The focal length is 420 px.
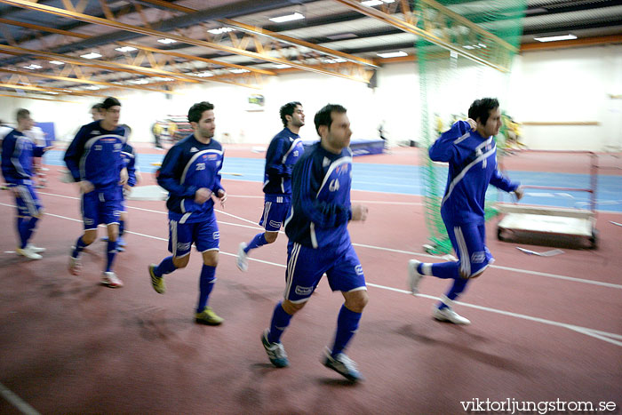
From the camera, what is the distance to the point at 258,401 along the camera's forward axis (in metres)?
2.93

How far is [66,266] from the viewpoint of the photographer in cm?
612

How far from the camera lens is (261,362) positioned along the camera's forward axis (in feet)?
11.4

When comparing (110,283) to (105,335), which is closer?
(105,335)

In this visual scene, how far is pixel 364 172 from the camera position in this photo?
1691 cm

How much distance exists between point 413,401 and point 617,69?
83.4 feet

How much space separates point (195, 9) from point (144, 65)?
19.2m

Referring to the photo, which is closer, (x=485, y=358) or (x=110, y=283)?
(x=485, y=358)

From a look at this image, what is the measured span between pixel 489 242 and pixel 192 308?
5.06m

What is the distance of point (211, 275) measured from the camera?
4.07 metres

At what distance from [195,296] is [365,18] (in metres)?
17.5

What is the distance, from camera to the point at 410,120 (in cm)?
2911

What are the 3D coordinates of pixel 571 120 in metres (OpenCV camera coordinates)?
(14.23, -4.75, 23.08)

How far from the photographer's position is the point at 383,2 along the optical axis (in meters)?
15.4

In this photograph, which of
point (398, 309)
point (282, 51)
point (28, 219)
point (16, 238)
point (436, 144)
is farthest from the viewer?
point (282, 51)

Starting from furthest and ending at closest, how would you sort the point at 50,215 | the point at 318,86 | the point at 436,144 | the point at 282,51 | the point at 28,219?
the point at 318,86
the point at 282,51
the point at 50,215
the point at 28,219
the point at 436,144

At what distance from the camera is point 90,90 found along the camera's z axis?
151 feet

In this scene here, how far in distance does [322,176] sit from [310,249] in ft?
1.67

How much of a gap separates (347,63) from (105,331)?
27539 millimetres

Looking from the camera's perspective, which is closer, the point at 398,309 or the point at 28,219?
the point at 398,309

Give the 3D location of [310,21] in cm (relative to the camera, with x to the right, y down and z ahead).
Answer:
(-2, -872, 1986)

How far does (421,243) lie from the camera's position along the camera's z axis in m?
7.12

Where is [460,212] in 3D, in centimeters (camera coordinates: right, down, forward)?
(134, 5, 379)
